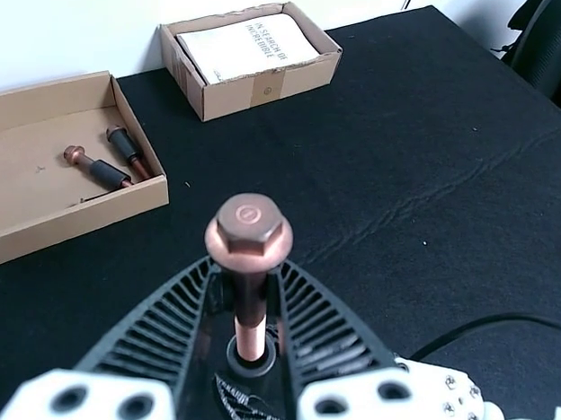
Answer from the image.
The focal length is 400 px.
### Of point column 199, row 129 and the bolt at pixel column 249, row 233, which one is farther from the camera? Reply in plain English.
Point column 199, row 129, I'd say.

### what depth is point column 63, row 199 at
Round it. Reply in plain English.
Around 37 cm.

### How far is point column 528, row 304 located from the bolt at pixel column 249, row 233? Round it. Reply in plain English.
Close to 39 cm.

### What distance is point column 335, row 39 from the camera at? Round it. Reply in plain English.
Depth: 58 cm.

